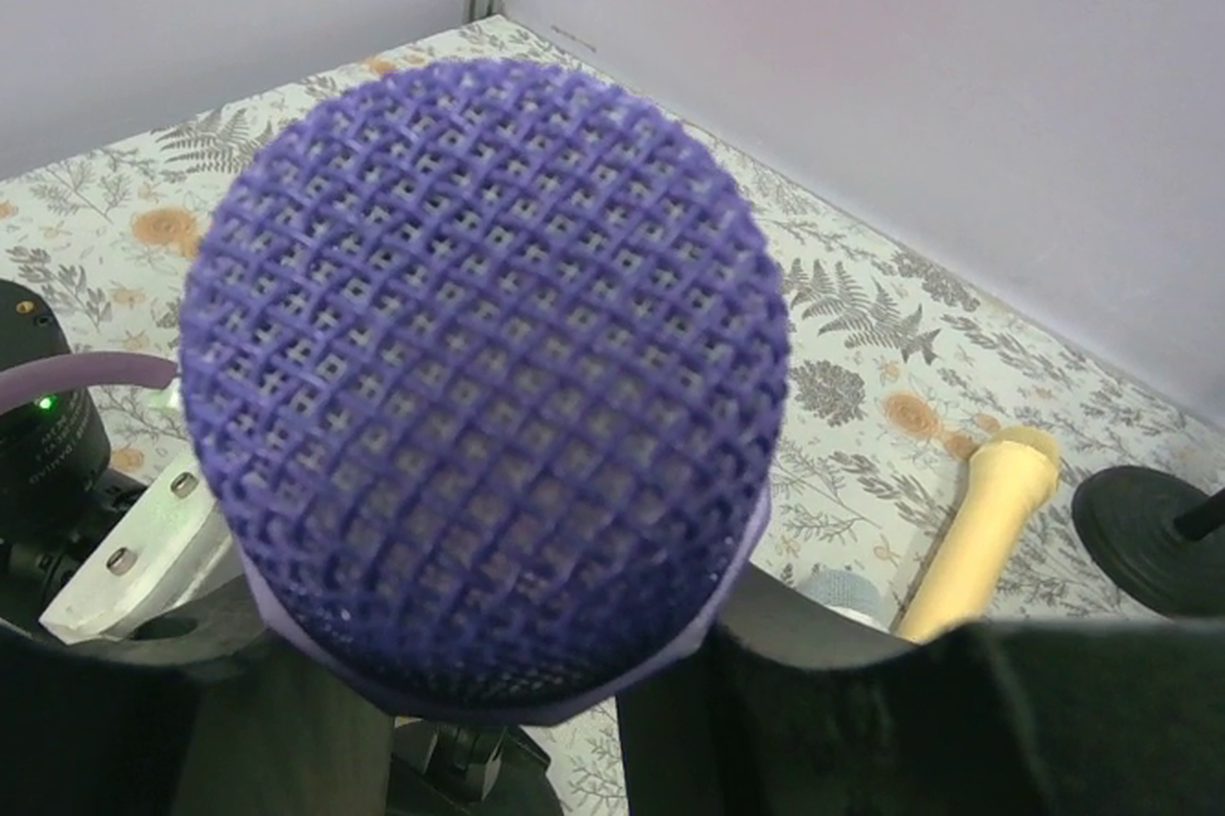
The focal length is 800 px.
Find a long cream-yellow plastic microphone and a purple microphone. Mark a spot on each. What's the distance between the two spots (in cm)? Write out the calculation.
Long cream-yellow plastic microphone: pixel (1012, 484), depth ≈ 47.7 cm
Purple microphone: pixel (487, 318), depth ≈ 6.5 cm
Gap across the image ≈ 31.4 cm
Depth gap = 47.7 − 6.5 = 41.2 cm
Distance = √(gap across the image² + depth gap²) = √(31.4² + 41.2²) = 51.8 cm
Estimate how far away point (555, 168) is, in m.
0.069
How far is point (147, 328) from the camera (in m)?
0.522
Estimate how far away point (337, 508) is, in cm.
6.2
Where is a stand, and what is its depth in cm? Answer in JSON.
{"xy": [1163, 539], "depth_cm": 48.9}
